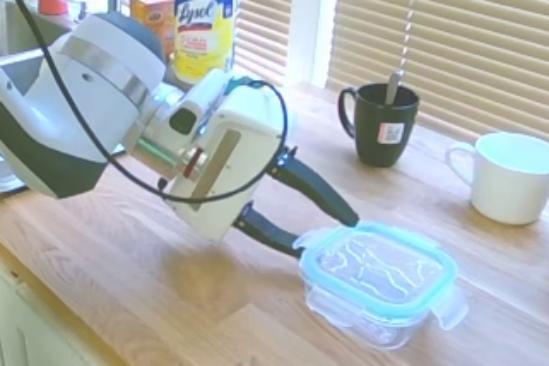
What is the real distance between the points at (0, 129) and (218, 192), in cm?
26.1
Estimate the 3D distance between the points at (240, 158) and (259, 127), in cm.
5.1
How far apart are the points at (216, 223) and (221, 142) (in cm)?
11.6
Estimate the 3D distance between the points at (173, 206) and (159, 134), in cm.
12.2
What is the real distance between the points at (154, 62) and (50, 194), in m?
0.151
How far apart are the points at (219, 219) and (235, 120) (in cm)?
14.9
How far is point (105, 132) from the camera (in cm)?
59.1
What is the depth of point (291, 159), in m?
0.658
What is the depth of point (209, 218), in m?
0.742
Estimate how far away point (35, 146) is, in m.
0.556
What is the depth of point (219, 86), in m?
0.649
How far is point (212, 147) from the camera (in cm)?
67.5
